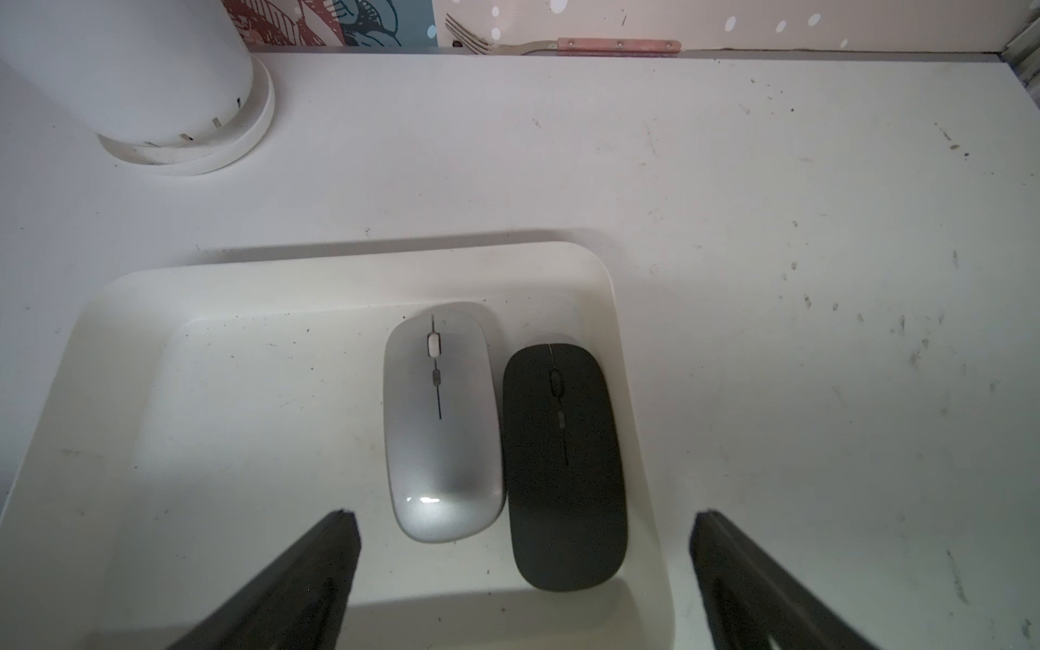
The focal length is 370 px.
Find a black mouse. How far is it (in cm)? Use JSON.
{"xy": [561, 467], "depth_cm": 17.7}
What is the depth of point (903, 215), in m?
0.27
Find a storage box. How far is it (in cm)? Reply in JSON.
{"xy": [349, 266], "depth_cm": 20.3}
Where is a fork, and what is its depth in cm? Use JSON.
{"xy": [561, 45], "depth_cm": 34.6}
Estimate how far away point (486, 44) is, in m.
0.35
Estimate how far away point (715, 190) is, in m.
0.27
